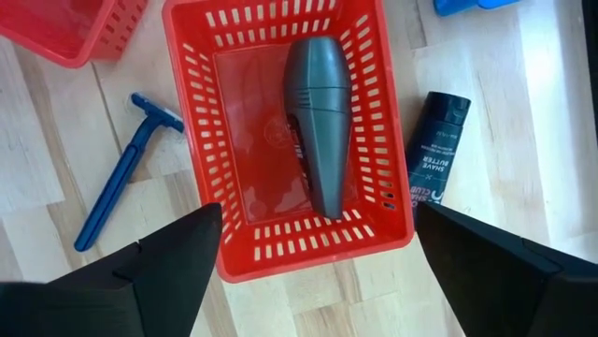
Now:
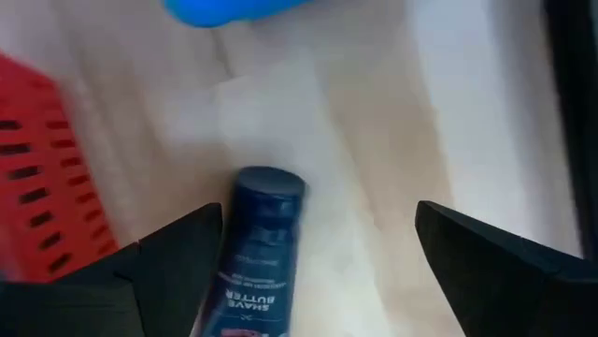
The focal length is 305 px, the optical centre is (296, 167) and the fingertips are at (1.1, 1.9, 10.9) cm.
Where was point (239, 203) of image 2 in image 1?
[439, 101]
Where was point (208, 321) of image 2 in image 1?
[409, 180]
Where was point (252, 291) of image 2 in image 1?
[439, 156]
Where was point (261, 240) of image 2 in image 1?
[450, 121]
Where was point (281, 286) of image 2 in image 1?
[452, 155]
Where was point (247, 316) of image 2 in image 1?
[429, 176]
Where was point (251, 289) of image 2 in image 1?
[439, 155]
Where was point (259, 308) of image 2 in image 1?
[438, 169]
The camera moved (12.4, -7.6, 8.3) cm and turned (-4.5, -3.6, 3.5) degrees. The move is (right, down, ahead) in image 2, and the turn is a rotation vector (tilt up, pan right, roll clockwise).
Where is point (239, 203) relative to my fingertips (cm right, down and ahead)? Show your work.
Same point in image 1: (439, 101)
Lens distortion: small
Corrected for the turn = (439, 101) rotated by (4.5, 3.6, -3.5) degrees = (461, 63)
Disparity in x = 461 − 239 = 222 px
Pixels from centre = 461 − 296 = 165 px
Depth = (focal length × move right − pixels from centre × move ahead) ÷ disparity = (305 × 12.4 − 165 × 8.3) ÷ 222 = (3782 − 1369.5) ÷ 222 = 2412.5 ÷ 222 = 10.9 cm
Right of the camera = (x − centre x) × depth ÷ focal length = (239 − 296) × 10.9 ÷ 305 = -2.0 cm
Down from the camera = (y − centre y) × depth ÷ focal length = (203 − 167) × 10.9 ÷ 305 = 1.3 cm
From the fingertips = (right, down, depth) − fingertips = (-2.0, 1.3, 10.9) − (1.1, 1.9, 10.9) = (-3.1, -0.6, 0.0) cm
Between the fingers? maybe
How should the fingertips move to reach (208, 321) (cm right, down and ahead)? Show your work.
Same point in image 1: (409, 180)
Lens distortion: small
Corrected for the turn = (409, 180) rotated by (4.5, 3.6, -3.5) degrees = (431, 148)
Disparity in x = 431 − 208 = 223 px
Pixels from centre = 431 − 296 = 135 px
Depth = (focal length × move right − pixels from centre × move ahead) ÷ disparity = (305 × 12.4 − 135 × 8.3) ÷ 223 = (3782 − 1120.5) ÷ 223 = 2661.5 ÷ 223 = 11.9 cm
Right of the camera = (x − centre x) × depth ÷ focal length = (208 − 296) × 11.9 ÷ 305 = -3.4 cm
Down from the camera = (y − centre y) × depth ÷ focal length = (321 − 167) × 11.9 ÷ 305 = 6.0 cm
From the fingertips = (right, down, depth) − fingertips = (-3.4, 6.0, 11.9) − (1.1, 1.9, 10.9) = (-4.5, 4.1, 1.0) cm
Between the fingers? no
